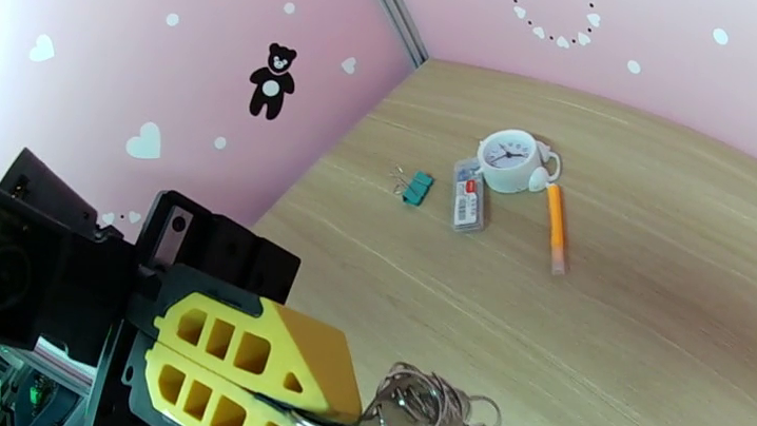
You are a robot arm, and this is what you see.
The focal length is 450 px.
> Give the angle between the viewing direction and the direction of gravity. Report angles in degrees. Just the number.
49
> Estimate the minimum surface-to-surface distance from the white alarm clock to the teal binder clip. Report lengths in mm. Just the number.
87
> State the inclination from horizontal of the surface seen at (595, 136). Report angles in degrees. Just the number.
0
